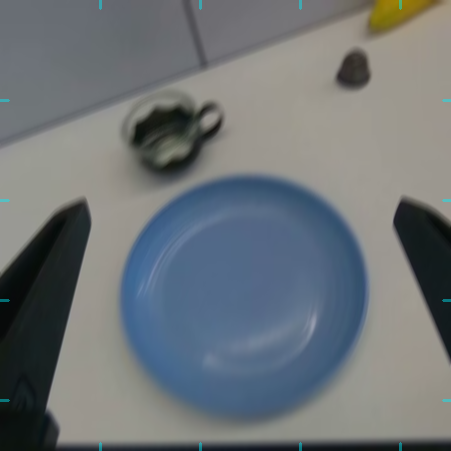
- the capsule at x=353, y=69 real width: 3.5cm
